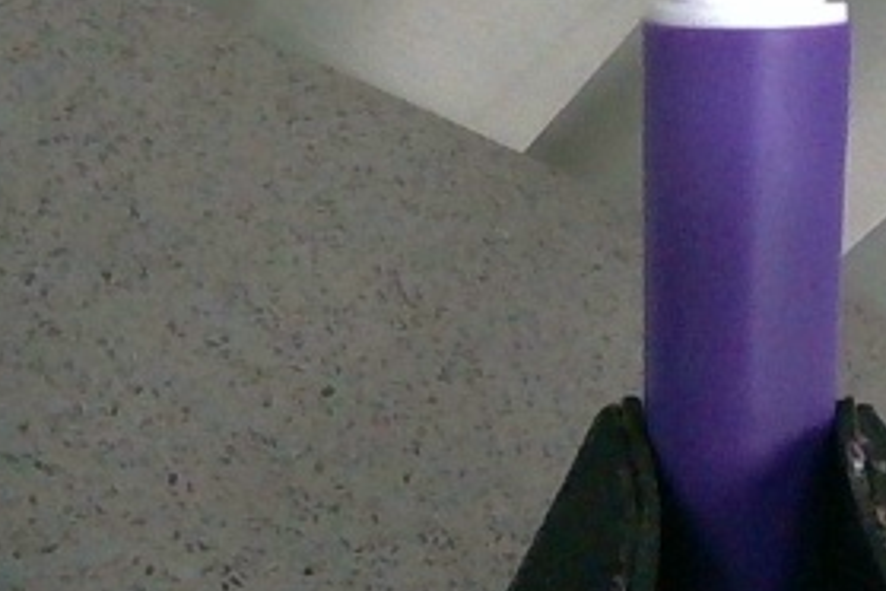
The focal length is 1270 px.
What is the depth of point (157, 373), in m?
0.27
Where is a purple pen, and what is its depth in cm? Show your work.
Location: (747, 46)
Edges: (652, 433), (830, 433)
Span in the image = 830 − 652 = 178 px
Physical span ≈ 1.3 cm
Depth = focal length × physical span ÷ span in the image = 1270 × 1.3 ÷ 178 = 9.3 cm
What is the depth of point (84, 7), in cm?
33.5
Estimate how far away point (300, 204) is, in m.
0.34
